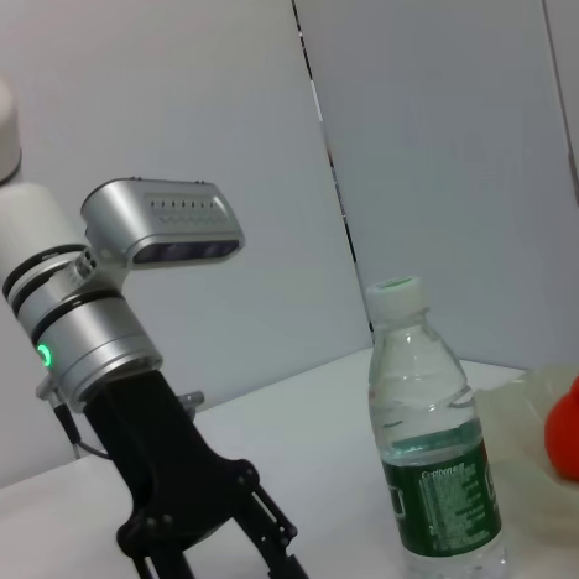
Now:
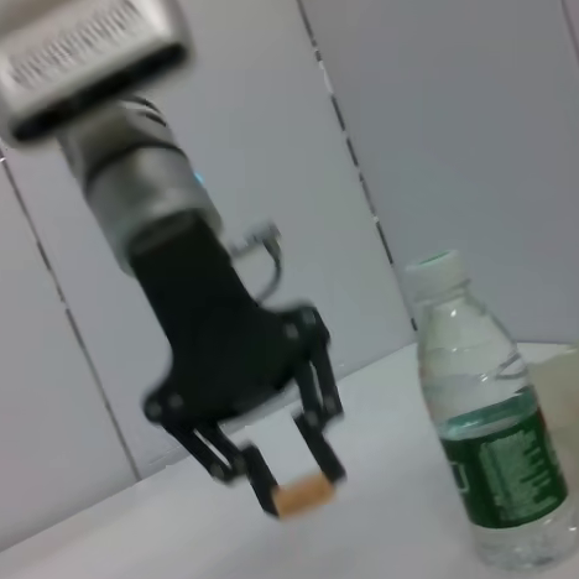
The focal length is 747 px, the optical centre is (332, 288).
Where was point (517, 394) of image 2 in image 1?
[463, 425]
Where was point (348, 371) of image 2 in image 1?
[299, 370]
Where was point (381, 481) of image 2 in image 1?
[320, 491]
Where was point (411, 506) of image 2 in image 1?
[346, 520]
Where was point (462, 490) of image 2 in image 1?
[398, 515]
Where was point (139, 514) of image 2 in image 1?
[72, 496]
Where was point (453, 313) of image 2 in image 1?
[408, 339]
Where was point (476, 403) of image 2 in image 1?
[422, 432]
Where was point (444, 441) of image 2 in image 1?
[386, 465]
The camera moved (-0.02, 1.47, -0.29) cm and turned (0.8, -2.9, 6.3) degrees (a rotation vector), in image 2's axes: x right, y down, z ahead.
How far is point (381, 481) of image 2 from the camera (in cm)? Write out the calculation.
In image 1: (320, 491)
Lens distortion: small
Without the rotation = (320, 491) rotated by (-0.8, 2.9, -6.3) degrees = (381, 500)
Shift in y = 500 − 481 = 19 px
Pixels from centre = 500 − 288 = 212 px
Depth = (focal length × move down − pixels from centre × move ahead) ÷ shift = (747 × 1.47 − 212 × (-0.29)) ÷ 19 = (1098.09 − (-61.48)) ÷ 19 = 1159.57 ÷ 19 = 61.0 cm
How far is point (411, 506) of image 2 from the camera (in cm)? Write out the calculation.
In image 1: (346, 520)
Lens distortion: small
Without the rotation = (346, 520) rotated by (-0.8, 2.9, -6.3) degrees = (410, 527)
Shift in y = 527 − 506 = 21 px
Pixels from centre = 527 − 288 = 239 px
Depth = (focal length × move down − pixels from centre × move ahead) ÷ shift = (747 × 1.47 − 239 × (-0.29)) ÷ 21 = (1098.09 − (-69.31)) ÷ 21 = 1167.4 ÷ 21 = 55.6 cm
